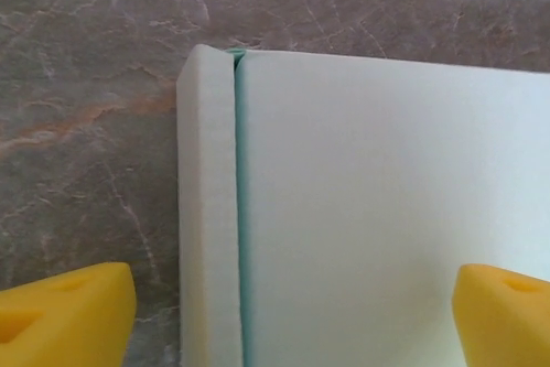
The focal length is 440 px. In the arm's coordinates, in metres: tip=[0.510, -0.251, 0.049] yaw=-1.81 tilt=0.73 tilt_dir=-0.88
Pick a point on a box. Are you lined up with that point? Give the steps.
Box: pixel (426, 222)
Going straight down, the gripper lands at: (293, 283)
Error right in the picture ≈ 0.029 m
Error up in the picture ≈ 0.012 m
Picture right, in the arm's axes = (cos(yaw), sin(yaw)) = (cos(-1.81), sin(-1.81)) = (-0.237, -0.972)
Picture up, in the arm's axes = (-sin(yaw), cos(yaw)) = (0.972, -0.237)
Move = error right · picture right + error up · picture up = 0.029 · (-0.237, -0.972) + 0.012 · (0.972, -0.237) = (0.005, -0.031) m
Target = tip + move = (0.510, -0.251) + (0.005, -0.031) = (0.515, -0.282) m
Length of the move = √(0.005² + (-0.031)²) = 0.031 m
Lined up (within 0.02 m)? 0.031 ≥ 0.02, so no
